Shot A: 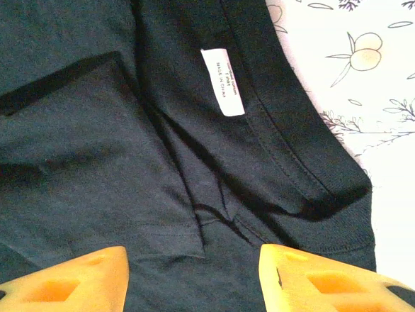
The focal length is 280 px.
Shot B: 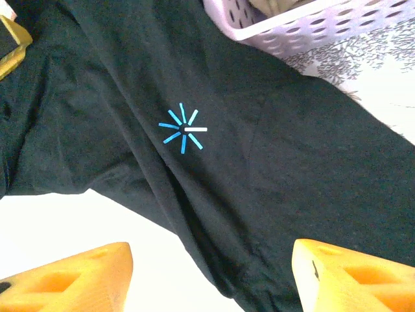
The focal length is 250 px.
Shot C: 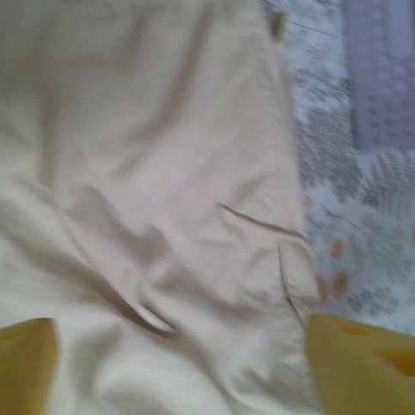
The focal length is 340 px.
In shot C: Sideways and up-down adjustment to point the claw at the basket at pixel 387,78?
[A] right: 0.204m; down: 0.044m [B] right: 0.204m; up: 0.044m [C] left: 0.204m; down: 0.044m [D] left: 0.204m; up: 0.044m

[B]

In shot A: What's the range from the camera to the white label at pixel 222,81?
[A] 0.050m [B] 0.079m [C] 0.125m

[C]

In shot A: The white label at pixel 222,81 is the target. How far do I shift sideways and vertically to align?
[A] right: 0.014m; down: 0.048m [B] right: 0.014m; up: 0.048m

[B]

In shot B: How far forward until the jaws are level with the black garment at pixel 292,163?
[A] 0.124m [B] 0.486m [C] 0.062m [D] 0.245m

[A]

